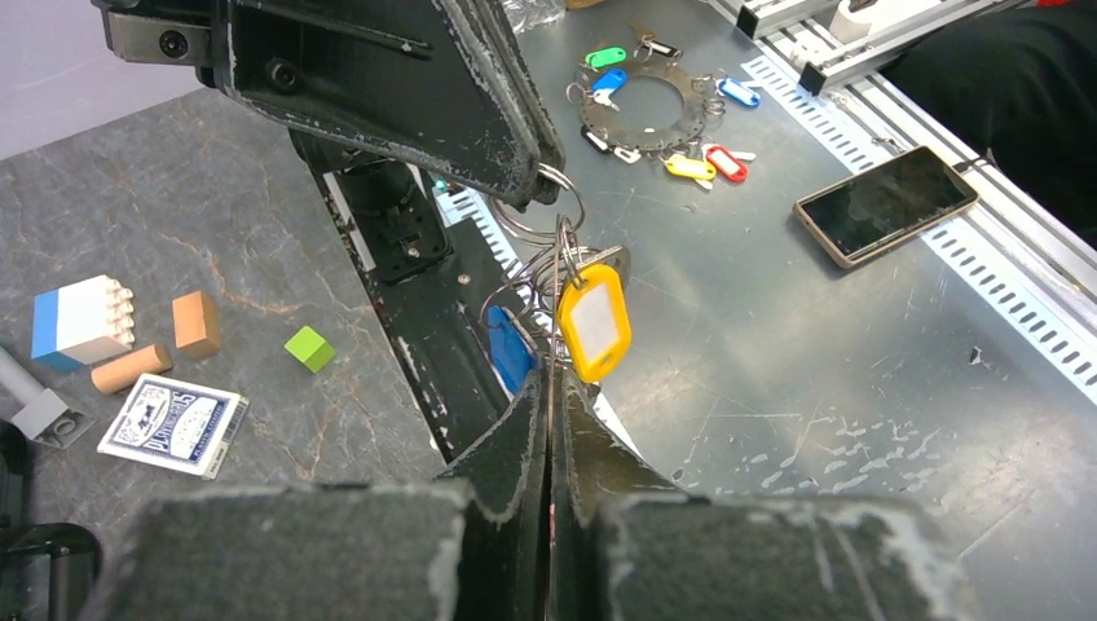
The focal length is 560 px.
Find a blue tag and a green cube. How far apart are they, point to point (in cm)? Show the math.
Blue tag: pixel (611, 80), depth ≈ 61.0 cm
Green cube: pixel (307, 346), depth ≈ 45.3 cm
Gap in the image plane ≈ 38.4 cm
Depth gap = 61.0 − 45.3 = 15.7 cm
Distance = √(gap in the image plane² + depth gap²) = √(38.4² + 15.7²) = 41.5 cm
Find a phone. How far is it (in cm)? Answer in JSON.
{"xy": [866, 214], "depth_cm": 51.2}
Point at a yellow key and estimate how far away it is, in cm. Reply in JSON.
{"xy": [591, 313], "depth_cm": 15.1}
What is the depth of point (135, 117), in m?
0.617
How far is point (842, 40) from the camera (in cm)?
64.2
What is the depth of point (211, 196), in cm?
56.1
